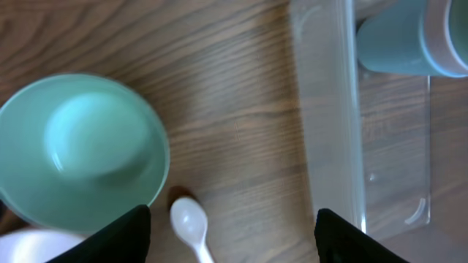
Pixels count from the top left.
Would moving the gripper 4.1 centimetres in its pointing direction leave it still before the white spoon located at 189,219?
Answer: Yes.
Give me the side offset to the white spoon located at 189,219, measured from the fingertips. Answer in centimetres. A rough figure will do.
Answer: 5 centimetres to the left, more or less.
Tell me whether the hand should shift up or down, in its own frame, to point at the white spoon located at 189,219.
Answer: In gripper coordinates, the vertical direction toward the white spoon located at 189,219 is down.
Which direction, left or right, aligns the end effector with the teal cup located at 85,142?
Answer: It's left for the teal cup located at 85,142.
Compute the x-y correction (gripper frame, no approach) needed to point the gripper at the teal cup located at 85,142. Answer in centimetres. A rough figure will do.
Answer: The in-plane displacement from the gripper axis to the teal cup located at 85,142 amounts to 13 centimetres to the left and 3 centimetres down.
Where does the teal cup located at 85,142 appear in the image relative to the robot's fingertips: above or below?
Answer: The teal cup located at 85,142 appears above the robot's fingertips in the image.
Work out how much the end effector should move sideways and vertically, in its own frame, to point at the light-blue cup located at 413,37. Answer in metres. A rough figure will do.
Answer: It's 0.13 metres to the right and 0.06 metres up in the gripper's frame.
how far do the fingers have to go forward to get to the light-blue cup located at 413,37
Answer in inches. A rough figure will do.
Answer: It's 4 inches.
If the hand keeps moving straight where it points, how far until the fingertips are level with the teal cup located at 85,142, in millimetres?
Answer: Still 116 millimetres.
